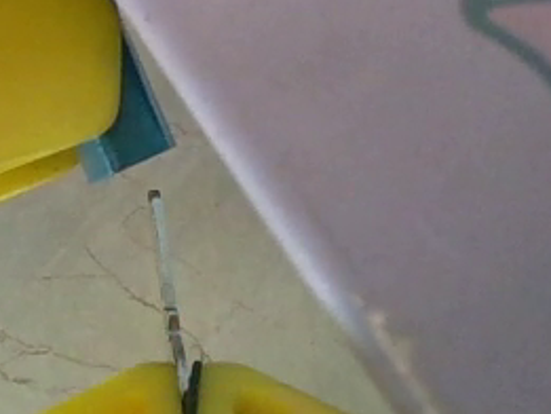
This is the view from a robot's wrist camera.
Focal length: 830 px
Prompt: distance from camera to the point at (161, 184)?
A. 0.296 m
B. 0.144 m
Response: B.

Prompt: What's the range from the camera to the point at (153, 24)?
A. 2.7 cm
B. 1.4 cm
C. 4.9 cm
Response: C.

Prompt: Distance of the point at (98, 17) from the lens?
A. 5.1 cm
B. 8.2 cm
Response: B.

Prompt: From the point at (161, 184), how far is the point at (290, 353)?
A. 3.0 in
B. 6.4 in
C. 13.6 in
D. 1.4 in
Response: D.

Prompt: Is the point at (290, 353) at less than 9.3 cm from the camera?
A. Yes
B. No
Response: B.

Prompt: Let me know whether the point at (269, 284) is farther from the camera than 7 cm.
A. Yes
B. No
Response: A.

